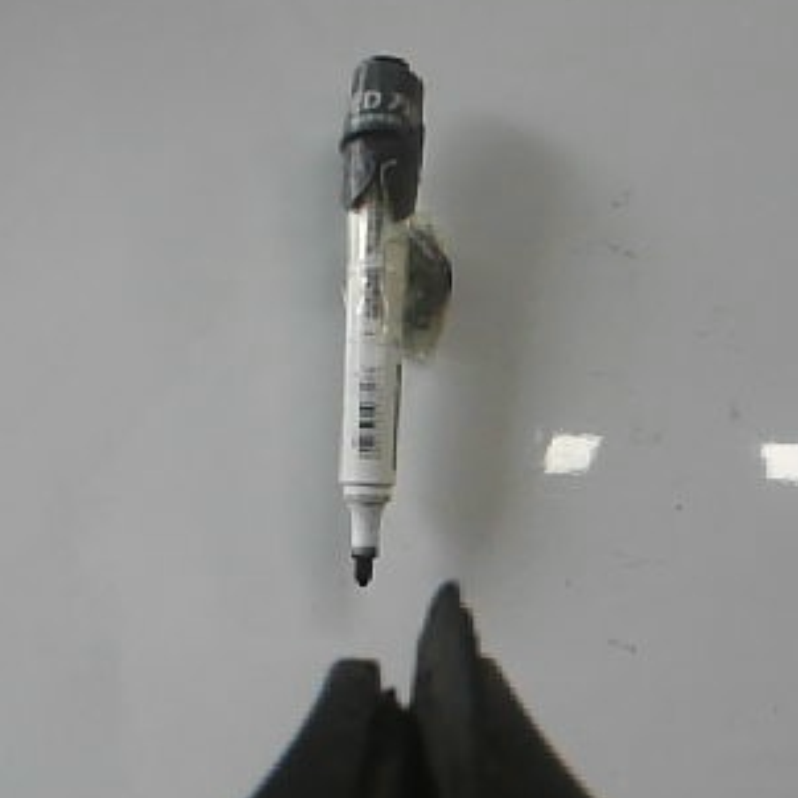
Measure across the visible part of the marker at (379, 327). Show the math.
Physical span ≈ 12.7 cm
Opposite edges: (378, 548), (382, 56)
Span in the image = √((382 - 378)² + (548 - 56)²) = 492 px
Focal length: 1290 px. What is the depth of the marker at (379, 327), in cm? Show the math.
Depth = focal length × physical span / span in the image = 1290 × 12.7 / 492 = 33.3 cm
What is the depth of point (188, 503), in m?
0.362
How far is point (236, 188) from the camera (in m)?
0.369
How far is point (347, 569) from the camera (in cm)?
35.7
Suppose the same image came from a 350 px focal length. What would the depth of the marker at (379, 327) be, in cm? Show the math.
Depth = focal length × physical span / span in the image = 350 × 12.7 / 492 = 9.0 cm
